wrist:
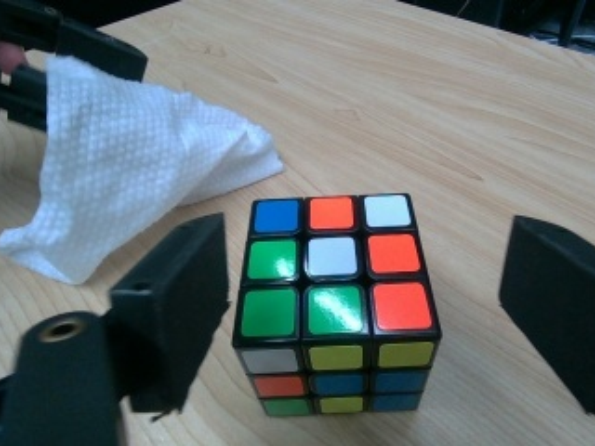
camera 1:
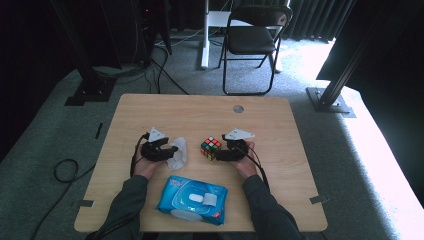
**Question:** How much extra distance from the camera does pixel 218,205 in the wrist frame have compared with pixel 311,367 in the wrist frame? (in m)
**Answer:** 0.112 m.

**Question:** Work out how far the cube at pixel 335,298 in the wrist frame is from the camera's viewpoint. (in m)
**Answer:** 0.113 m.

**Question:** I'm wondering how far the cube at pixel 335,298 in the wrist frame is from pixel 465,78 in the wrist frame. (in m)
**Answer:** 0.253 m.

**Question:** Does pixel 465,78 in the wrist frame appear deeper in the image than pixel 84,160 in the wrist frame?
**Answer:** Yes.

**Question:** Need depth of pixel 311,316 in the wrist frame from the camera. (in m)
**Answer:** 0.110 m.

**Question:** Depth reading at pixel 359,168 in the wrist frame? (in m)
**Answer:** 0.237 m.

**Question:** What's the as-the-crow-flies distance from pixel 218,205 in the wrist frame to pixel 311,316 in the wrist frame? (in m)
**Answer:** 0.131 m.

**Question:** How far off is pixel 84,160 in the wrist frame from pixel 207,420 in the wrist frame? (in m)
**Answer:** 0.114 m.

